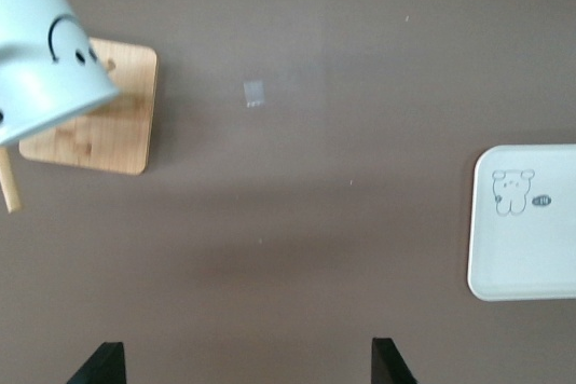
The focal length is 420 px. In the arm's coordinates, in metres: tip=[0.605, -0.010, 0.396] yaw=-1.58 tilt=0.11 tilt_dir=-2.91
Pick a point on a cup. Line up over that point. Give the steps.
Cup: pixel (22, 57)
Spot straight below the gripper: (262, 180)
Offset right in the image ≈ -0.140 m
Offset up in the image ≈ 0.128 m
Image right, in the arm's axes = (cos(yaw), sin(yaw)) = (cos(-1.58), sin(-1.58)) = (-0.009, -1.000)
Image up, in the arm's axes = (-sin(yaw), cos(yaw)) = (1.000, -0.009)
Move = offset right × image right + offset up × image up = -0.140 × (-0.009, -1.000) + 0.128 × (1.000, -0.009) = (0.129, 0.139) m
Target = tip + move = (0.605, -0.010) + (0.129, 0.139) = (0.734, 0.129) m
Length of the move = √(0.129² + 0.139²) = 0.190 m
Lined up before the move (within 0.02 m)? 0.190 ≥ 0.02, so no
